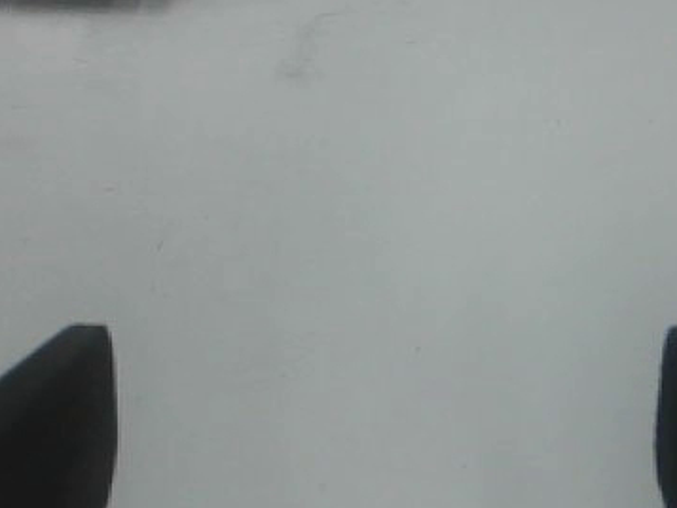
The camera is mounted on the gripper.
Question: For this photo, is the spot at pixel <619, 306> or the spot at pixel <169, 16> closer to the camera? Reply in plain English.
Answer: Comparing how far the spot at pixel <619, 306> and the spot at pixel <169, 16> are from the camera, the nearer is the spot at pixel <619, 306>.

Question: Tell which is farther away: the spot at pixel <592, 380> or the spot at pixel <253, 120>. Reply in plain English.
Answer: Of the spot at pixel <592, 380> and the spot at pixel <253, 120>, the camera is farther from the spot at pixel <253, 120>.

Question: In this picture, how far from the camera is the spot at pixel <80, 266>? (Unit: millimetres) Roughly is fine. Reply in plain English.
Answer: The spot at pixel <80, 266> appears at a camera distance of 431 millimetres.

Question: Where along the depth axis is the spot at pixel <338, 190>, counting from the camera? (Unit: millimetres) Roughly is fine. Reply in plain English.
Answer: From the look of it, the spot at pixel <338, 190> is 450 millimetres from the camera.

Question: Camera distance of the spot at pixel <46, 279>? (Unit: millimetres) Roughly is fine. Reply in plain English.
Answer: Along the camera's viewing axis, the spot at pixel <46, 279> is 427 millimetres out.

